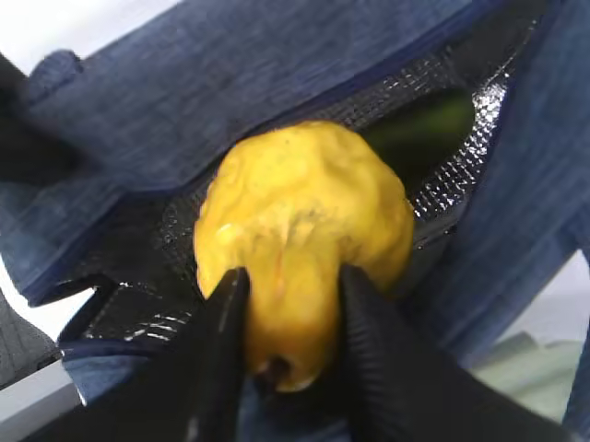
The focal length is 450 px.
Q1. Between point (150, 381) and the pear located at (304, 207), how far is it, in metres? Return JSON.
A1. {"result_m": 0.059}

Q2. How far back is point (53, 16) relative to point (334, 207), as seen by the camera, in metres? Return JSON.
A2. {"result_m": 0.247}

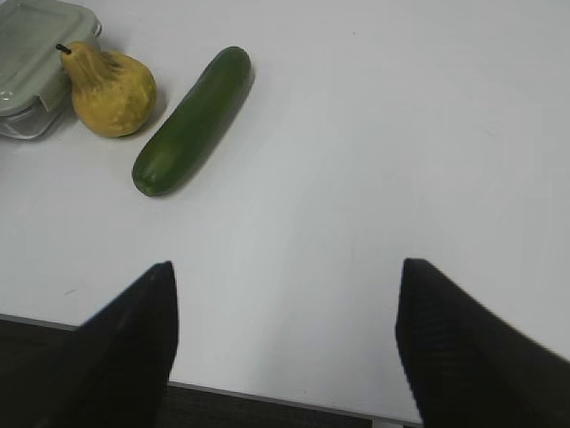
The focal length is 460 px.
Q3. Between point (515, 325) and the cucumber located at (193, 118), how far is it, in metres? Return JSON.
A3. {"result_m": 0.299}

Q4. How far back is point (406, 20) relative to the cucumber located at (193, 118), as seen by the camera, in metres? Return JSON.
A4. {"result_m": 0.128}

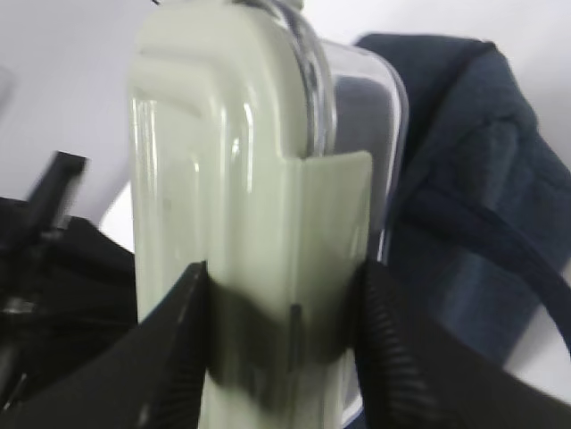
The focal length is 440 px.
Q5. Between the box located at (233, 179) and point (57, 17), how far is it, in metres? Return JSON.
A5. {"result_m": 0.555}

Q6. How far back is point (57, 17) relative to point (243, 218), as seen by the camera, in metres? Return JSON.
A6. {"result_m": 0.439}

